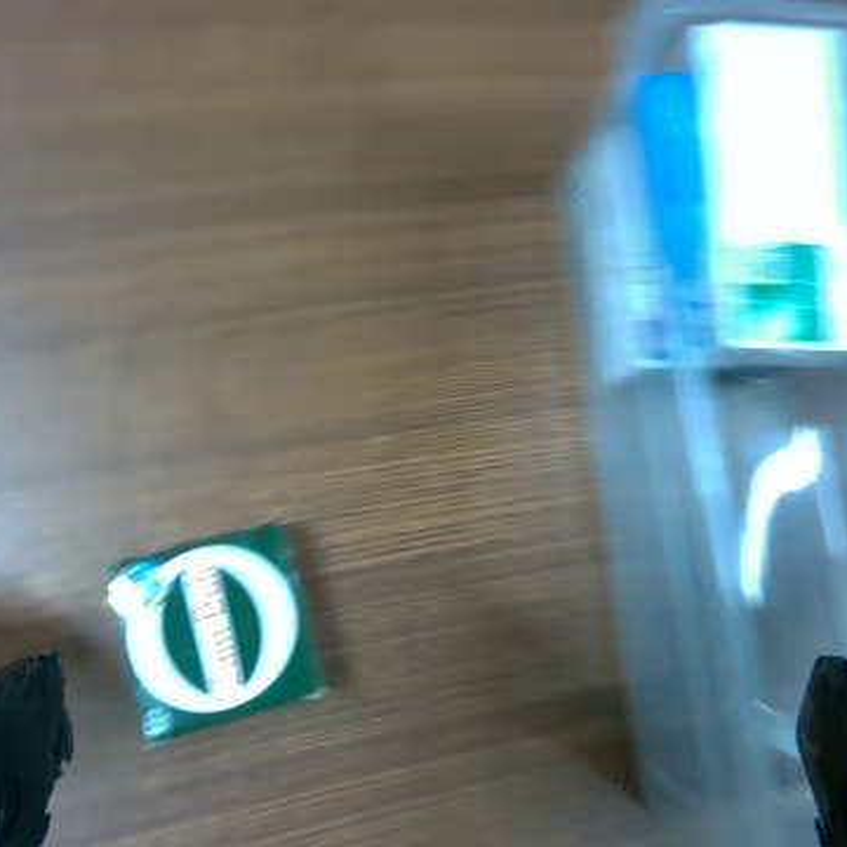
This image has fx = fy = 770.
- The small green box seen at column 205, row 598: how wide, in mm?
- I'd estimate 62 millimetres.
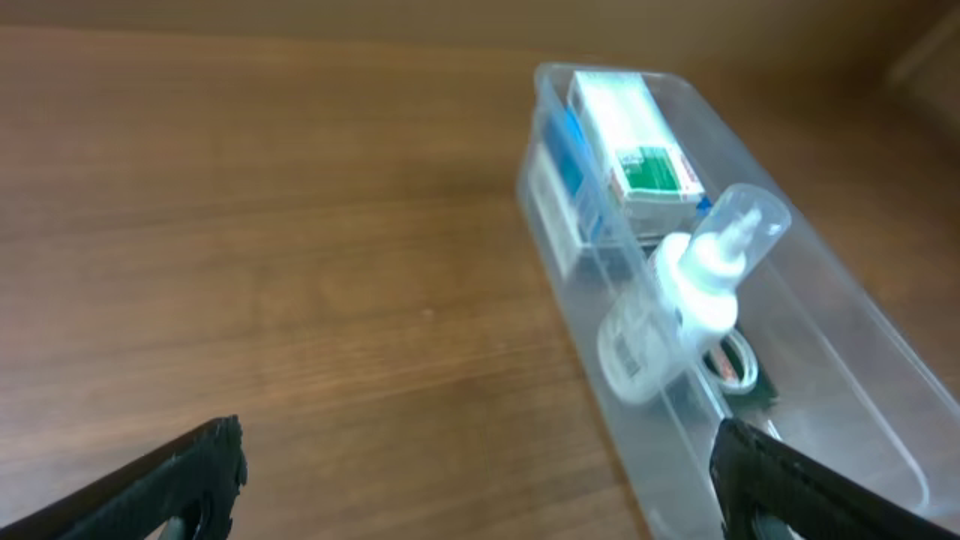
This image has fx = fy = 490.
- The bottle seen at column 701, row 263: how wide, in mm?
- I'd estimate 51 millimetres.
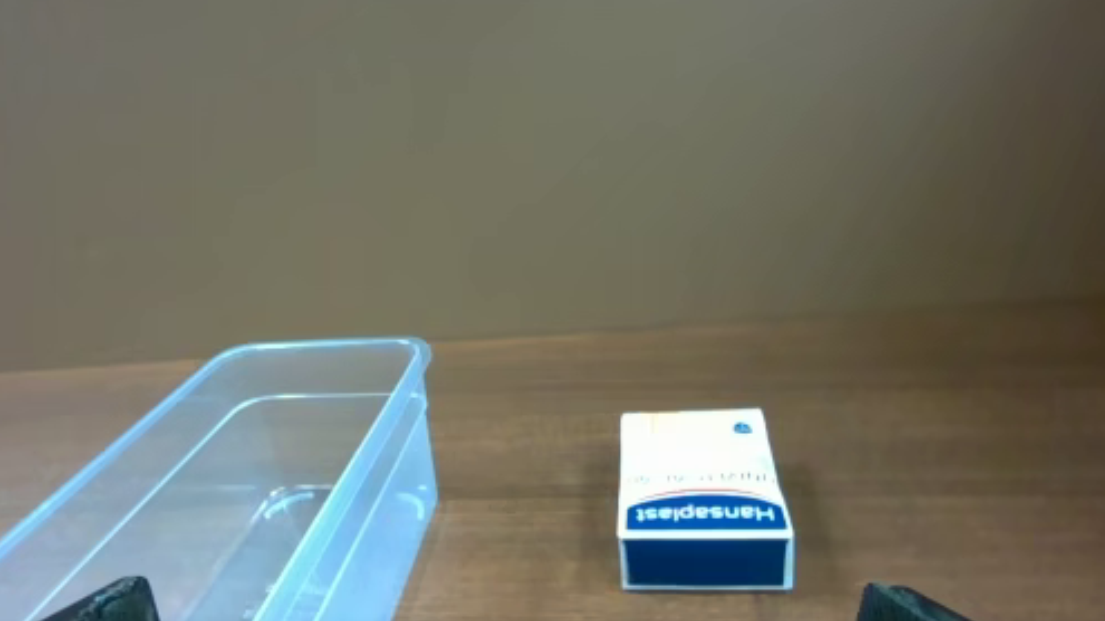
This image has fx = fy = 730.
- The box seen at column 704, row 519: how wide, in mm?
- I'd estimate 76 millimetres.
